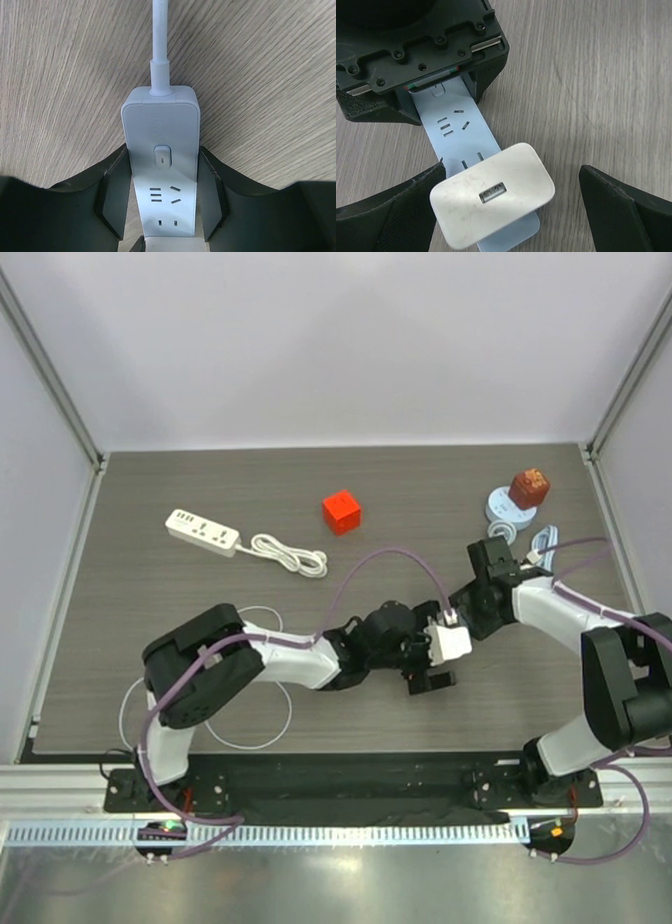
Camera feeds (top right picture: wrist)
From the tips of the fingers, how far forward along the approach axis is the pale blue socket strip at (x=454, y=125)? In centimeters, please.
about 4.0 centimeters
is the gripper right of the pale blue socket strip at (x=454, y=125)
yes
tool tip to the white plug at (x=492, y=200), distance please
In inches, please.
about 2.2 inches
